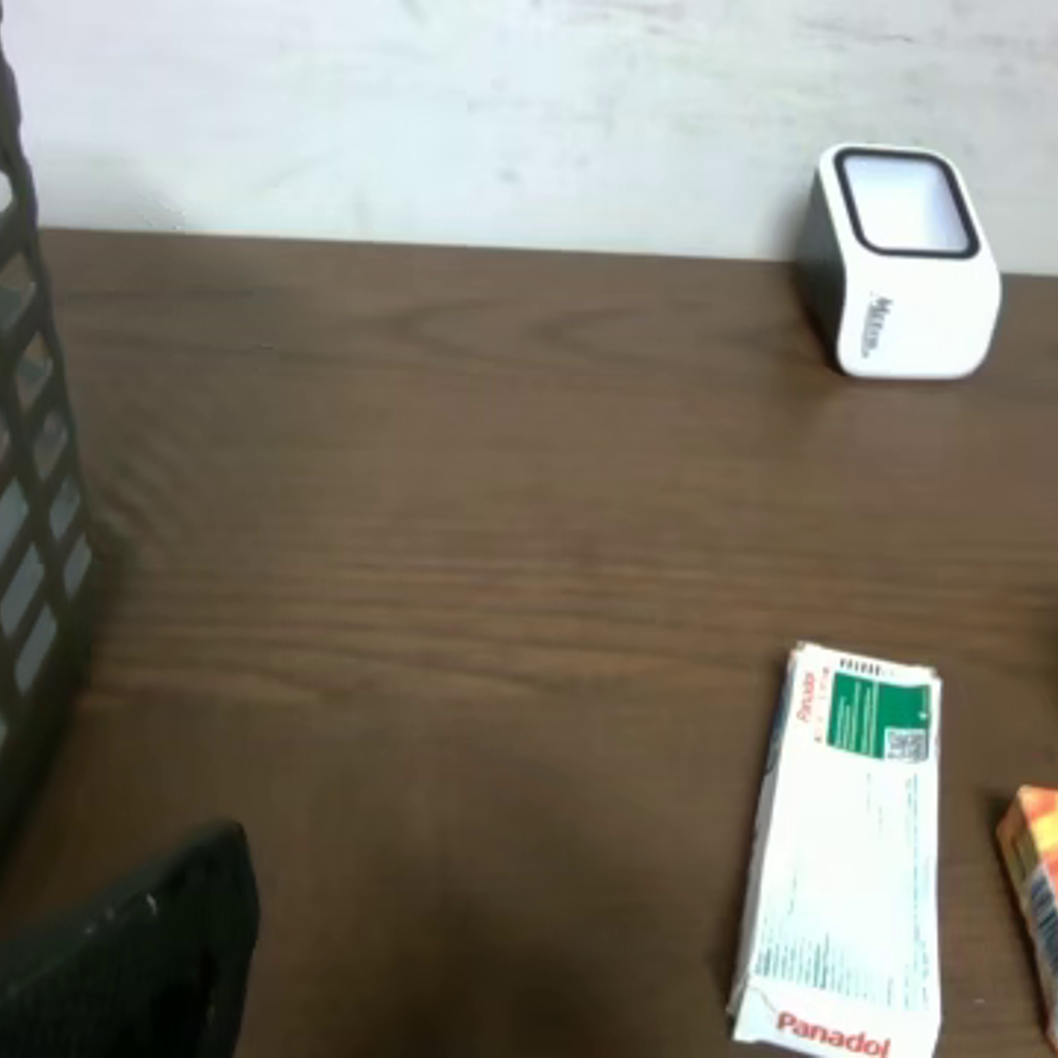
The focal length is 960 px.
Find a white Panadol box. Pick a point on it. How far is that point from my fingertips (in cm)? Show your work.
Where the fingertips would meet: at (652, 869), depth ≈ 9.5 cm
White Panadol box: at (836, 974), depth ≈ 25.1 cm
Ahead = object depth − fingertip depth = 25.1 − 9.5 = 15.6 cm
Right of the fingertips ≈ 4.7 cm
Down from the fingertips ≈ 8.3 cm
Total distance = √(ahead² + right² + down²) = √(15.6² + 4.7² + 8.3²) = 18.3 cm
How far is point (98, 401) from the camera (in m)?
0.440
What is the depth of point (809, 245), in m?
0.573
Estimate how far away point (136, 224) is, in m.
0.568
